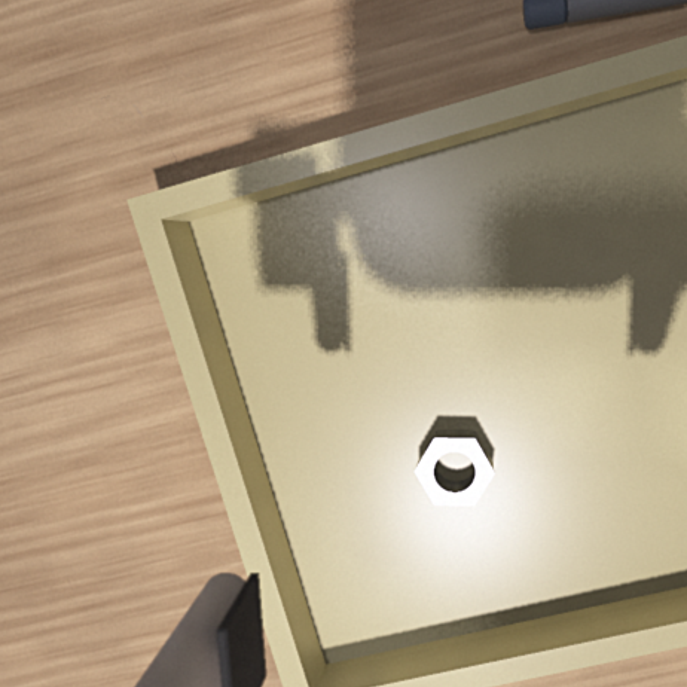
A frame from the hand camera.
side-to-side offset of the tray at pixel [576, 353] from fingertips
Report lengths in millimetres. Leave out the unit. Use signs: + is right. -> 29
side-to-side offset of the spot at pixel [478, 411] from fingertips
Report lengths in millimetres. Leave out the unit. Count right as positive. -> 1
side-to-side offset of the nut from fingertips
Report lengths in millimetres. Leave out the unit. Positive means right. -> -8
In the hand cam, gripper up or down to aim squarely at the tray? -> up
